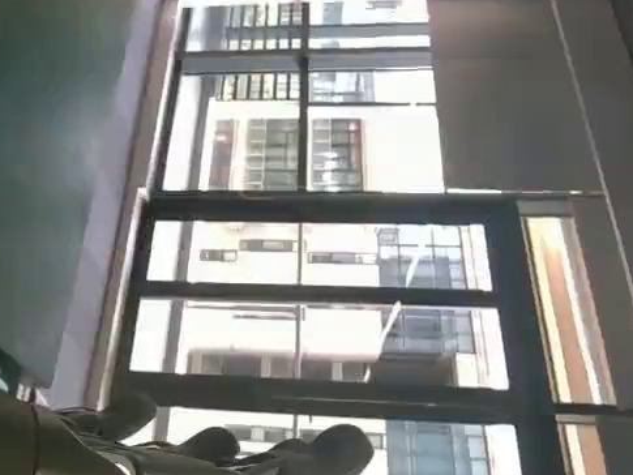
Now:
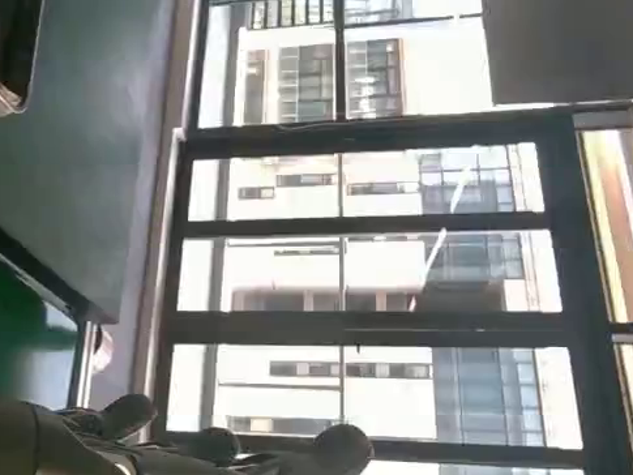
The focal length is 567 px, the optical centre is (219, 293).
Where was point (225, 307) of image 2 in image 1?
[180, 369]
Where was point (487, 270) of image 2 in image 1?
[440, 343]
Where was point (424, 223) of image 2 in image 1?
[380, 295]
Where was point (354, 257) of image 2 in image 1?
[311, 324]
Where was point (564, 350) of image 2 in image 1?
[511, 427]
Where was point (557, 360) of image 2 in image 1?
[505, 437]
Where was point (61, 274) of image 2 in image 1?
out of view
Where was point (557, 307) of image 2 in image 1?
[505, 384]
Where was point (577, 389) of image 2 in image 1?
[524, 467]
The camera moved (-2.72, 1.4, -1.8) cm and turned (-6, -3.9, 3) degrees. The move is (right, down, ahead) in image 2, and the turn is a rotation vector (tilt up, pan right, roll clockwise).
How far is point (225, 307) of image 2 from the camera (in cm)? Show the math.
Match in image 1: (180, 369)
Lens distortion: small
Without the rotation = (180, 369) rotated by (6, 3.9, -3) degrees = (221, 310)
Disparity in x = 221 - 225 = -4 px, too small to triangulate
Estimated depth ~ 300.8 cm
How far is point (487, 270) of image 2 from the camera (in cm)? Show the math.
Match in image 1: (440, 343)
Lens distortion: small
Without the rotation = (440, 343) rotated by (6, 3.9, -3) degrees = (486, 271)
Disparity in x = 486 - 487 = -1 px, too small to triangulate
Estimated depth ~ 274.0 cm
